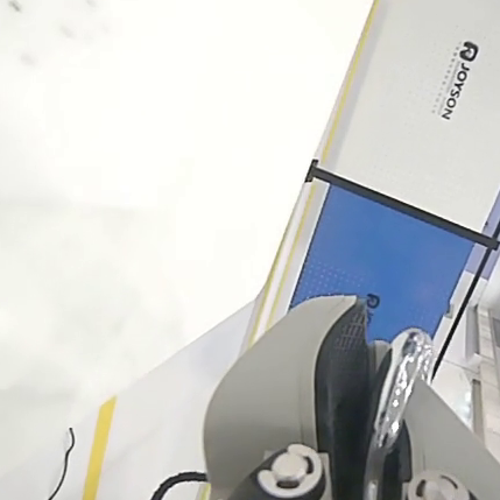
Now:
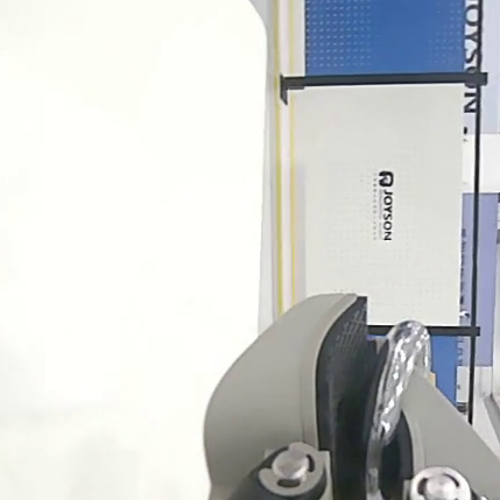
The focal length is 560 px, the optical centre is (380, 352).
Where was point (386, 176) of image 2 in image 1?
[470, 49]
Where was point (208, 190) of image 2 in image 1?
[317, 4]
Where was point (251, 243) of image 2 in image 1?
[333, 78]
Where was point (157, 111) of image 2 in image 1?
out of view
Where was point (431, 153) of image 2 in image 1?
out of view
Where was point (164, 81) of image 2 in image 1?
out of view
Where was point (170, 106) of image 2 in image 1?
out of view
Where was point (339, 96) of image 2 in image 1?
out of view
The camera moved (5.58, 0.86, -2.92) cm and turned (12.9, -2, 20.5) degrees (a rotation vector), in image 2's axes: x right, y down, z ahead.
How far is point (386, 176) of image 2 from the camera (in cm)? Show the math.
Match in image 1: (470, 49)
Lens distortion: too large to triangulate
Depth by eye ≈ 313.4 cm
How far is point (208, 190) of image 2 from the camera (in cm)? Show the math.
Match in image 1: (317, 4)
Lens distortion: too large to triangulate
Depth by eye ≈ 58.4 cm
